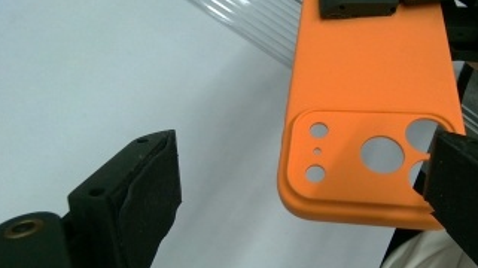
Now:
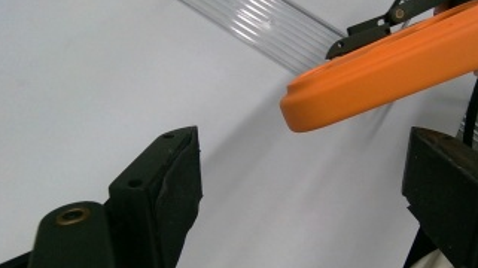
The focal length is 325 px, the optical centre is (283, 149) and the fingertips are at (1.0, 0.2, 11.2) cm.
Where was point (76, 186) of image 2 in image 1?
[35, 186]
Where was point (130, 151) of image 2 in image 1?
[91, 144]
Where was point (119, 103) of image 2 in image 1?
[76, 89]
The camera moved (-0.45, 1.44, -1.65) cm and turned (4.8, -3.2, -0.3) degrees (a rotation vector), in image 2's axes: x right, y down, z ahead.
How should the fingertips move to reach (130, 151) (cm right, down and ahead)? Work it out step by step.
Match in image 1: (91, 144)
Lens distortion: small
Without the rotation = (91, 144) rotated by (-4.8, 3.2, 0.3) degrees = (114, 170)
Disparity in y = 170 - 151 = 19 px
Pixels from centre = 170 - 149 = 21 px
Depth = (focal length * move down - pixels from centre * move ahead) / disparity = (325 * 1.44 - 21 * (-1.65)) / 19 = (468 - (-34.65)) / 19 = 502.65 / 19 = 26.5 cm
Right of the camera = (x - centre x) * depth / focal length = (130 - 283) * 26.5 / 325 = -12.5 cm
Down from the camera = (y - centre y) * depth / focal length = (151 - 149) * 26.5 / 325 = 0.2 cm
From the fingertips = (right, down, depth) - fingertips = (-12.5, 0.2, 26.5) - (1.0, 0.2, 11.2) = (-13.5, 0.0, 15.3) cm
Between the fingers? no
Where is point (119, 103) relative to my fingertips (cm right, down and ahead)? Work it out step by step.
Match in image 1: (76, 89)
Lens distortion: small
Without the rotation = (76, 89) rotated by (-4.8, 3.2, 0.3) degrees = (103, 117)
Disparity in x = 103 - 119 = -16 px
Pixels from centre = 103 - 283 = -180 px
Depth = (focal length * move right - pixels from centre * move ahead) / disparity = (325 * (-0.45) - (-180) * (-1.65)) / (-16) = (-146.25 - 297) / (-16) = -443.25 / (-16) = 27.7 cm
Right of the camera = (x - centre x) * depth / focal length = (119 - 283) * 27.7 / 325 = -14.0 cm
Down from the camera = (y - centre y) * depth / focal length = (103 - 149) * 27.7 / 325 = -3.9 cm
From the fingertips = (right, down, depth) - fingertips = (-14.0, -3.9, 27.7) - (1.0, 0.2, 11.2) = (-15.0, -4.1, 16.5) cm
Between the fingers? no
